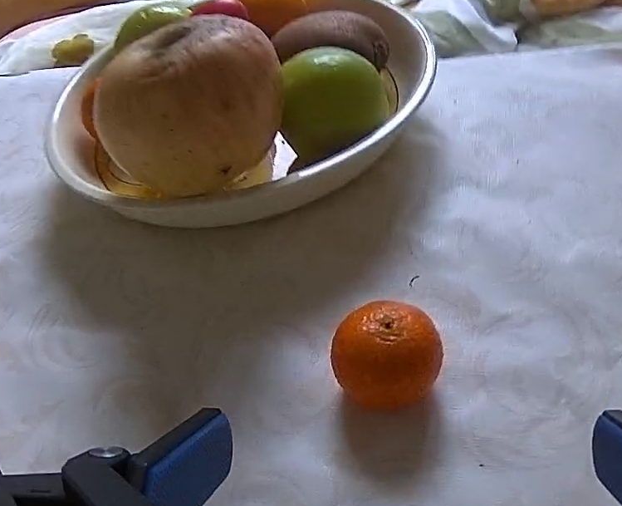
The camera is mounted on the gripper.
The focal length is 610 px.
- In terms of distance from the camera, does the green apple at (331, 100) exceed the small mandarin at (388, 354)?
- yes
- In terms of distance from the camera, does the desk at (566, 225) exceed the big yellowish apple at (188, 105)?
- yes
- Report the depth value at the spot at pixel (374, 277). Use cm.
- It's roughly 23 centimetres from the lens.
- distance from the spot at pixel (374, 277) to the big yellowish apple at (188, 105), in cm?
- The distance is about 9 centimetres.
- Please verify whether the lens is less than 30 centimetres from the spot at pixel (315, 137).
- yes
